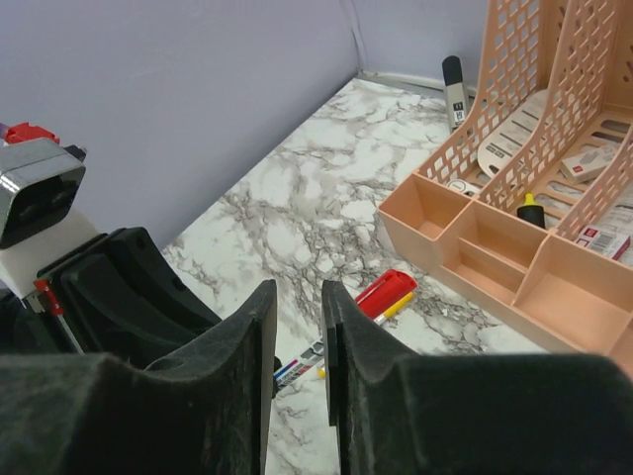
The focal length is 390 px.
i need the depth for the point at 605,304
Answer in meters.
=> 0.345
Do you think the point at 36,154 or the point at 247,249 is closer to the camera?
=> point at 36,154
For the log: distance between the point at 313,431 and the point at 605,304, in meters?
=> 0.306
